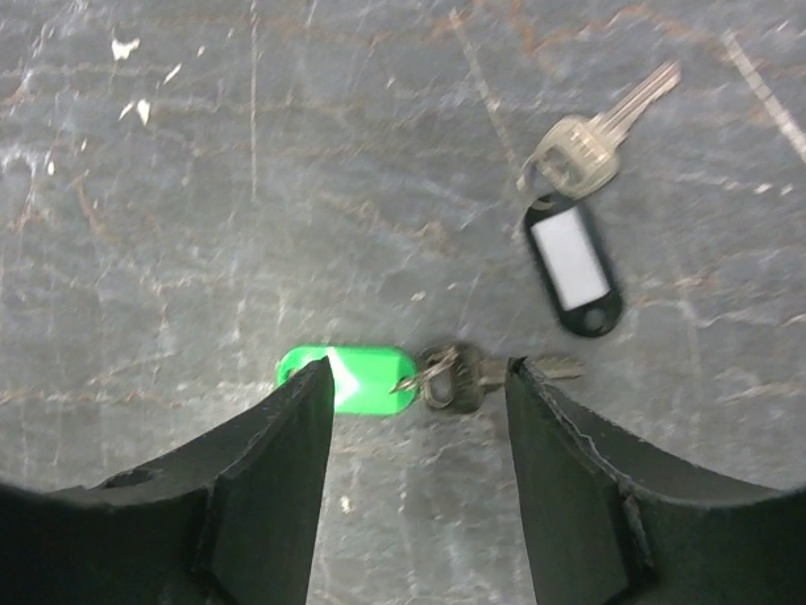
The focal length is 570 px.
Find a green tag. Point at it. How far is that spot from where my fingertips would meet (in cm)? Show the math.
Where the fingertips would meet: at (419, 372), depth ≈ 15.0 cm
Green tag: at (368, 368), depth ≈ 18.8 cm
Forward = object depth − fingertip depth = 18.8 − 15.0 = 3.8 cm
Right of the fingertips ≈ -1.7 cm
Down from the fingertips ≈ 0.3 cm
Distance = √(forward² + right² + down²) = √(3.8² + (-1.7)² + 0.3²) = 4.2 cm
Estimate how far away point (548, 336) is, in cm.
18.5
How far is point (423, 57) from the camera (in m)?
0.19
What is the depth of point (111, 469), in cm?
20.5
